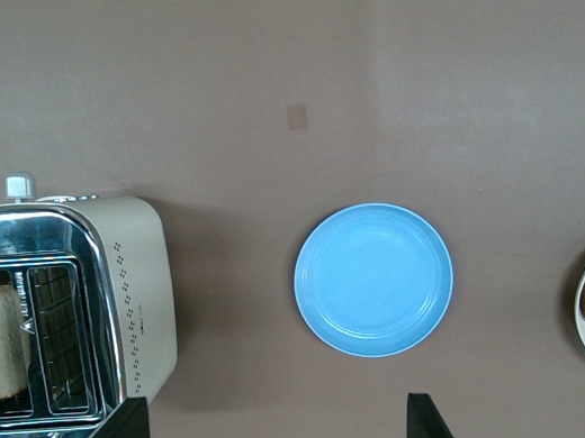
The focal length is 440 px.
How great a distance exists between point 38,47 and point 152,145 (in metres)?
0.177

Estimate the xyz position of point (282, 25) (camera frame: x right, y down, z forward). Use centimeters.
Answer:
(-1.1, -23.3, 53.4)

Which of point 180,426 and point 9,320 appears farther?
point 180,426

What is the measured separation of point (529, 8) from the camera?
1.713 feet

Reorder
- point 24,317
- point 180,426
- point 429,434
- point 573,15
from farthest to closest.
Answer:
1. point 180,426
2. point 573,15
3. point 24,317
4. point 429,434

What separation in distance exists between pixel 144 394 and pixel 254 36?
427 millimetres

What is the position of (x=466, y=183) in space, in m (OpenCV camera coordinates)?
(0.221, -0.045, 0.546)

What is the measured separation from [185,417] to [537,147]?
58.6cm

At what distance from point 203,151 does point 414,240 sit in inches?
11.37

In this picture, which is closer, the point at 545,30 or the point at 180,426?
the point at 545,30

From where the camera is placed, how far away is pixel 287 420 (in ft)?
1.928

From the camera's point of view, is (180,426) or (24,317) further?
(180,426)

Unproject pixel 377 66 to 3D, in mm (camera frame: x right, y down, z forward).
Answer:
(104, -186, 535)

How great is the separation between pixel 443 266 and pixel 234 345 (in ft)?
0.959

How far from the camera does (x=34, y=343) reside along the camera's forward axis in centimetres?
39.6

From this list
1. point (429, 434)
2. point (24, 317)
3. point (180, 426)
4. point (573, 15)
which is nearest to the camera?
point (429, 434)

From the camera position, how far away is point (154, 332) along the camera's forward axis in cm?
48.2

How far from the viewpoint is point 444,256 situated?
536 millimetres

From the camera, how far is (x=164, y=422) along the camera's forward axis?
1.948 feet

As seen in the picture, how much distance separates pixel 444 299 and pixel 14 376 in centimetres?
47.5

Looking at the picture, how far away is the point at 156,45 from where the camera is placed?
1.778 feet

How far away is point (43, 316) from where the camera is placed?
0.406 metres

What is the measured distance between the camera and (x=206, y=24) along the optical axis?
21.16 inches
